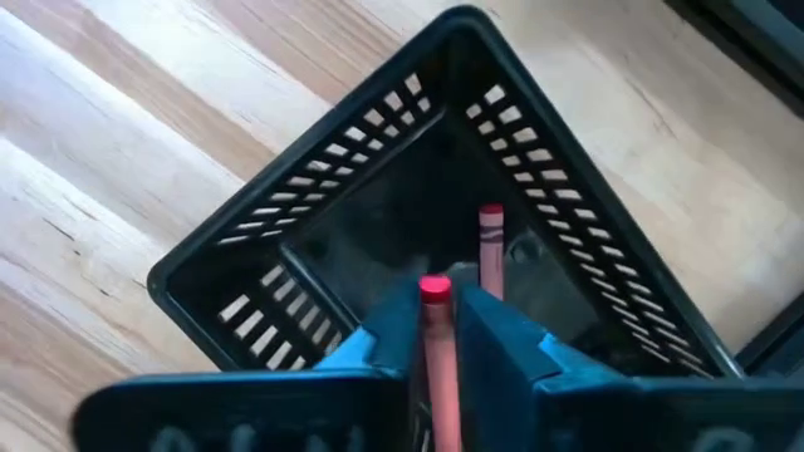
Would translating the pink crayon @ (495, 283) in the image's +x direction increase its horizontal distance from the gripper?
Yes.
Is the gripper pointing at the basket @ (445, 139) with an error of at most 10 mm?
No.
Toward the pink crayon @ (495, 283) in the image: is the basket @ (445, 139) moved up or down?
down
